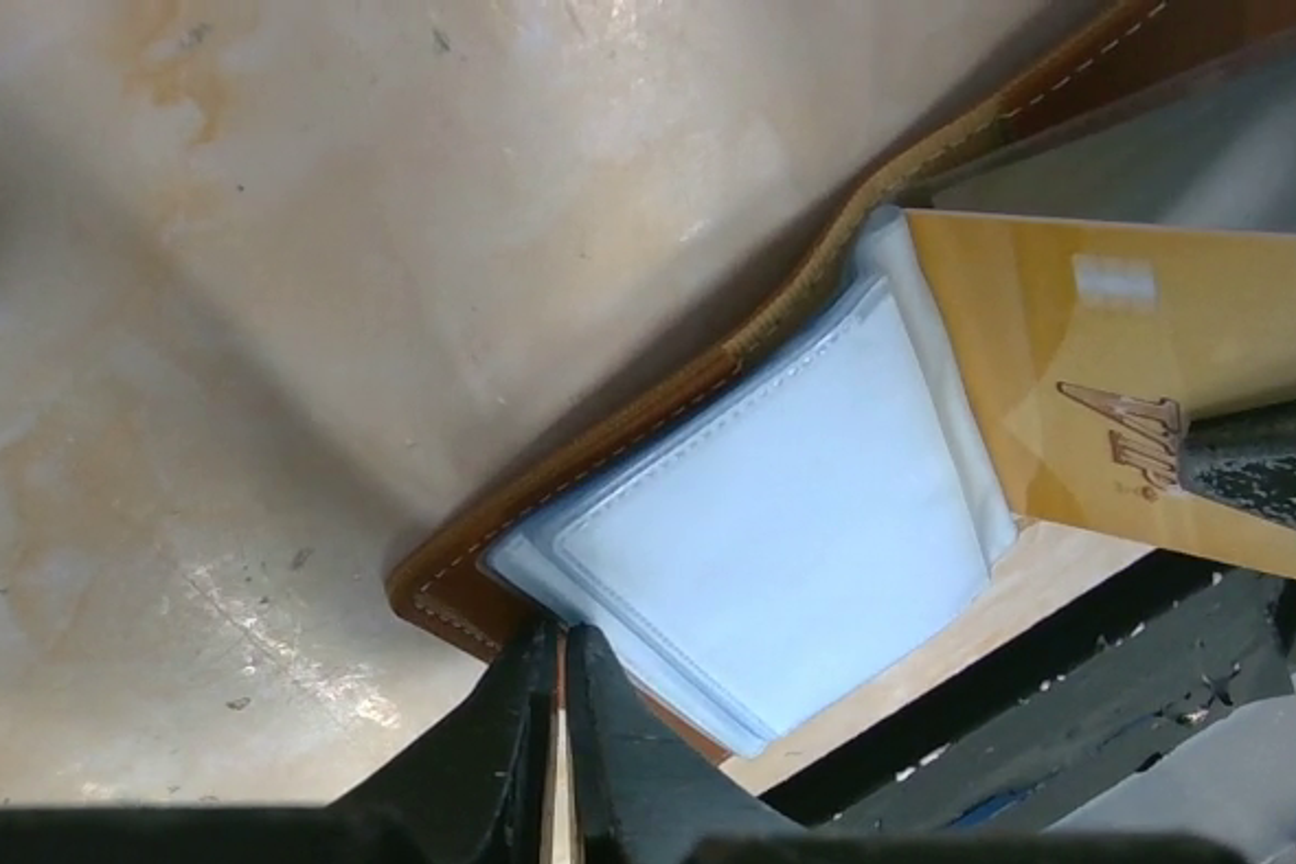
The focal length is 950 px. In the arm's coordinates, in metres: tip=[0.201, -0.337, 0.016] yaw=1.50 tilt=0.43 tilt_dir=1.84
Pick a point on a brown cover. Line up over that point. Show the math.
Brown cover: pixel (446, 582)
Going straight down, the gripper lands at: (542, 626)
Gap right in the picture ≈ -0.015 m
Gap up in the picture ≈ 0.018 m
Picture right, in the arm's axes = (cos(yaw), sin(yaw)) = (cos(1.50), sin(1.50)) = (0.071, 0.997)
Picture up, in the arm's axes = (-sin(yaw), cos(yaw)) = (-0.997, 0.071)
Move = gap right * picture right + gap up * picture up = -0.015 * (0.071, 0.997) + 0.018 * (-0.997, 0.071) = (-0.019, -0.014) m
Goal = tip + move = (0.201, -0.337) + (-0.019, -0.014) = (0.182, -0.351) m
Distance to move = sqrt((-0.019)^2 + (-0.014)^2) = 0.024 m
Lined up before the move (within 0.02 m)? 0.024 >= 0.02, so no
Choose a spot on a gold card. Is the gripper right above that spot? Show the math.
Gold card: pixel (1130, 327)
Going straight down, the gripper lands at: (542, 626)
Gap right in the picture ≈ 0.070 m
Gap up in the picture ≈ 0.053 m
Picture right, in the arm's axes = (cos(yaw), sin(yaw)) = (cos(1.50), sin(1.50)) = (0.071, 0.997)
Picture up, in the arm's axes = (-sin(yaw), cos(yaw)) = (-0.997, 0.071)
Move = gap right * picture right + gap up * picture up = 0.070 * (0.071, 0.997) + 0.053 * (-0.997, 0.071) = (-0.048, 0.074) m
Goal = tip + move = (0.201, -0.337) + (-0.048, 0.074) = (0.153, -0.263) m
Distance to move = sqrt((-0.048)^2 + 0.074^2) = 0.088 m
Lined up (within 0.02 m)? 0.088 >= 0.02, so no
